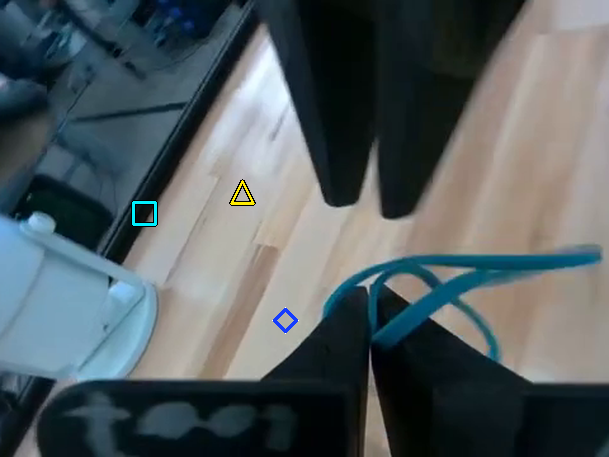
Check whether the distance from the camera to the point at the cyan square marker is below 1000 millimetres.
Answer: yes
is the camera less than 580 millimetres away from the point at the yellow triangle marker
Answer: yes
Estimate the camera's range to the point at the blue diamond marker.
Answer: 273 millimetres
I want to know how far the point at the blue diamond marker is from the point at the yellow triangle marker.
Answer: 145 millimetres
